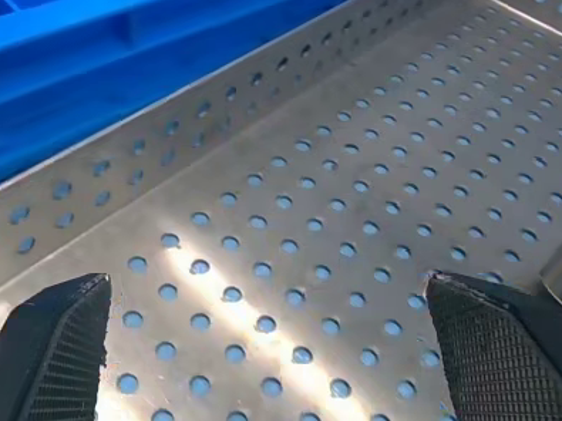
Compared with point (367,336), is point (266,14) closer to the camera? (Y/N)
N

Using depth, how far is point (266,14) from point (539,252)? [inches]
6.0 in

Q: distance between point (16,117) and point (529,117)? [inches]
9.7 in

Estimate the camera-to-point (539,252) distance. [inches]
9.5 in

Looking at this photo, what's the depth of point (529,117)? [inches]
11.9 in

